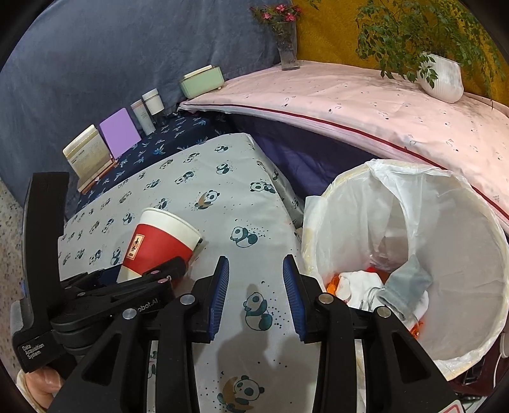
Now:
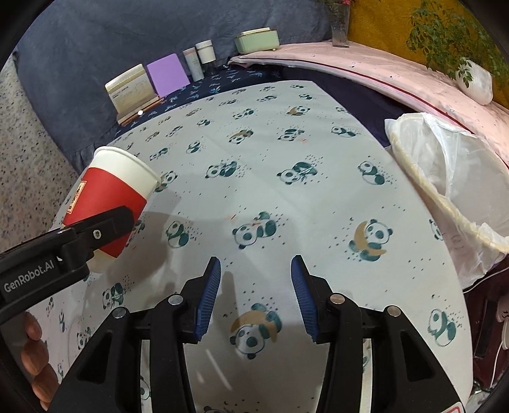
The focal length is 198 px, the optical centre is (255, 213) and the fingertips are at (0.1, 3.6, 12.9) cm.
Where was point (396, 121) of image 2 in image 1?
[322, 196]
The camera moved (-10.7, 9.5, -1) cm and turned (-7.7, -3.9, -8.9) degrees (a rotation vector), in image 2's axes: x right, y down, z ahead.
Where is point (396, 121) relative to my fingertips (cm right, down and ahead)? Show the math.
In image 1: (322, 196)
Lens distortion: too large to triangulate
Depth ≈ 19.5 cm
Right of the camera ≈ 19.2 cm
Down from the camera ≈ -12.6 cm
From the fingertips = (right, down, depth) - fingertips = (19.2, -12.6, 19.5) - (0.1, 3.6, 12.9) = (19.1, -16.2, 6.6) cm
Between the fingers? no
